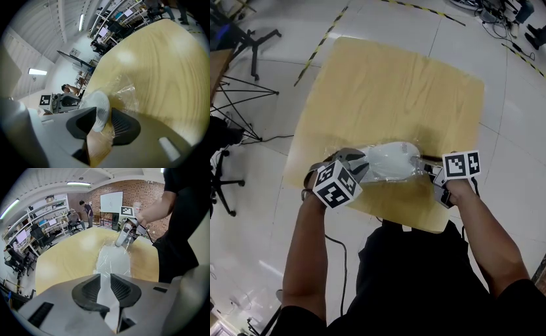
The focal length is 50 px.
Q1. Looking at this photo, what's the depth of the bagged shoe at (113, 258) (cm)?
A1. 18.2

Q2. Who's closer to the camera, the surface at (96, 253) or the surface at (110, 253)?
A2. surface at (110, 253)

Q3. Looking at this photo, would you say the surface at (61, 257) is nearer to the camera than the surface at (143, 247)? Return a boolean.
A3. True

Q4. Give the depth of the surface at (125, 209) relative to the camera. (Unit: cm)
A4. 18.0

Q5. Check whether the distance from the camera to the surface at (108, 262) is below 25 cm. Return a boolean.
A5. True

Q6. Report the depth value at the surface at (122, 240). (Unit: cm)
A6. 19.7

